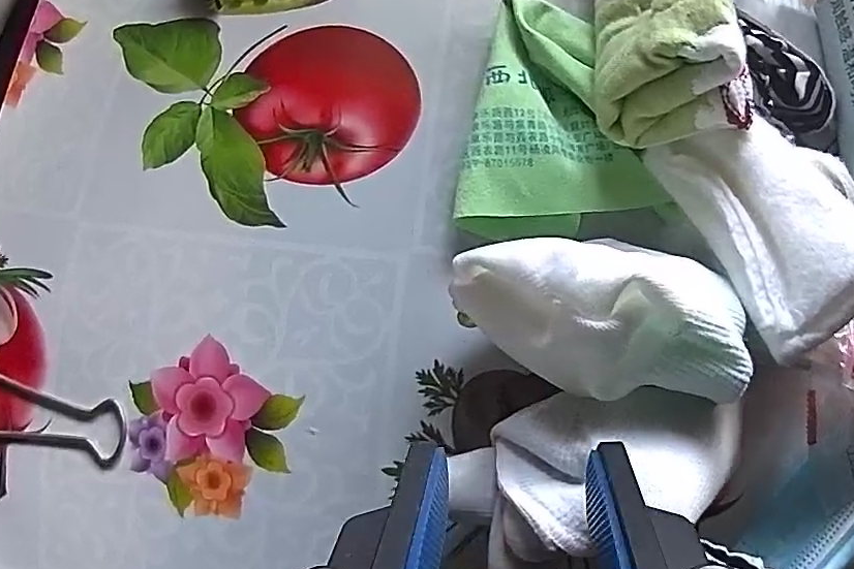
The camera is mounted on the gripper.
> So how long's the white sock near x=604, y=318, in centimetres? Leave out the unit.
7.9
> how wide would u say the white sock near x=604, y=318 is
Use centimetres. Leave out the unit.
4.2
> how far is the green cloth near x=667, y=24 from the white sock near x=604, y=318 in real life
Use centimetres. Leave out the unit.
10.0
